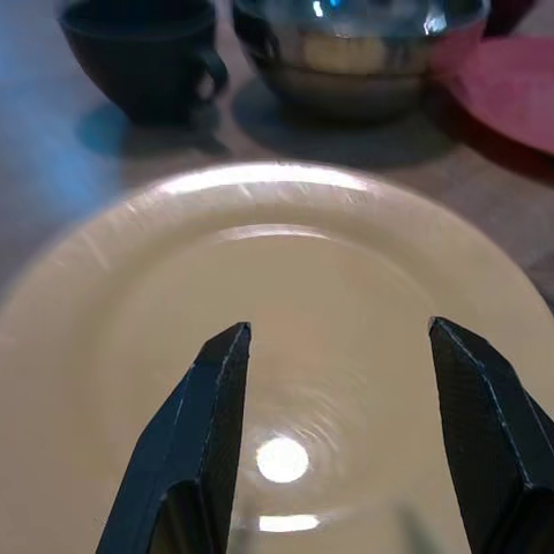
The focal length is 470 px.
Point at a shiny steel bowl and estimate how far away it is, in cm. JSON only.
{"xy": [356, 68], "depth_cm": 26.8}
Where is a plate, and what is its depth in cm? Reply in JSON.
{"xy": [337, 262], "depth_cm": 21.6}
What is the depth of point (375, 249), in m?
0.22
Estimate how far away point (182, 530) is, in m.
0.07
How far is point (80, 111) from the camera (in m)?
0.32
